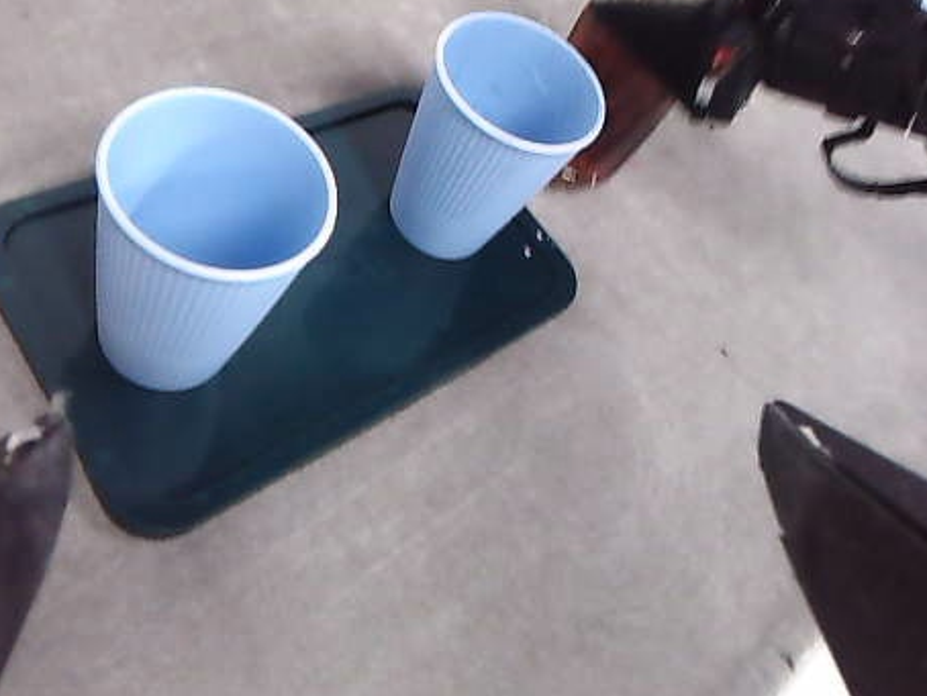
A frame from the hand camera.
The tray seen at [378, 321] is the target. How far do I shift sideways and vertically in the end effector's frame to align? Left 21 millimetres, down 135 millimetres.
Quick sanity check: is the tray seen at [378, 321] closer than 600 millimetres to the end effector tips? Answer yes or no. Yes.
